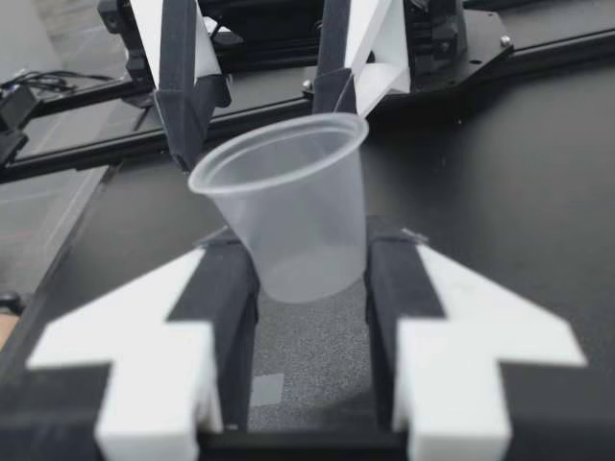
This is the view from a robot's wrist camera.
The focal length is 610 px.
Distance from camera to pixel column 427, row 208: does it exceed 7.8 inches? Yep.
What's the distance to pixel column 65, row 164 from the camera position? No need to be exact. 27 inches.
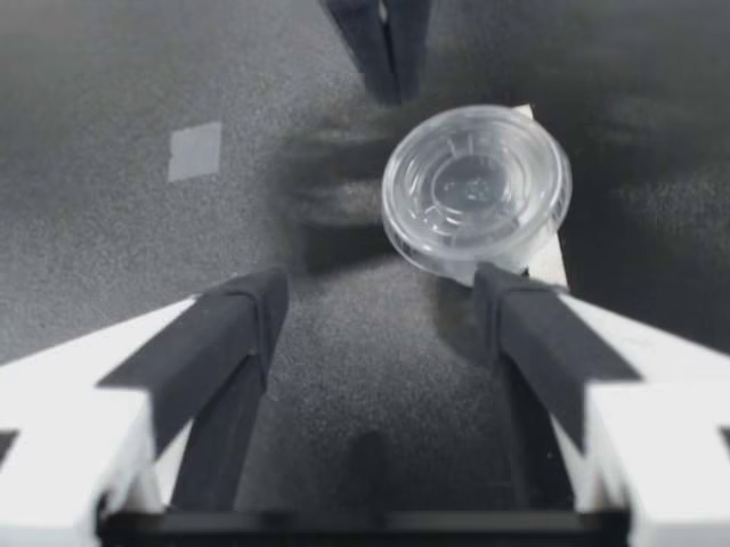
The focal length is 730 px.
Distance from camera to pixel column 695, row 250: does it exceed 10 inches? Nope.
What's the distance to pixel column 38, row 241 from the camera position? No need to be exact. 10 inches.
